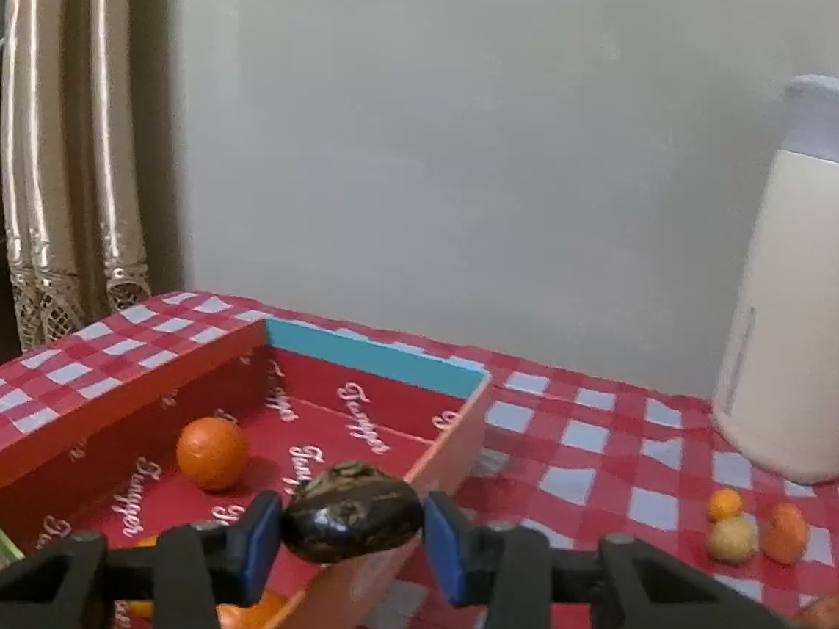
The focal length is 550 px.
Operator: Suppose the small orange fruit at (211,449) leans over sideways onto the cream thermos jug. Which side of the small orange fruit at (211,449) should be propped, right or left, camera's view?
A: left
B: right
Robot: B
Operator: If a scanner moves across this frame left to right, which of the small orange fruit at (211,449) or the cream thermos jug gets scanned earlier?
A: the small orange fruit
B: the cream thermos jug
Robot: A
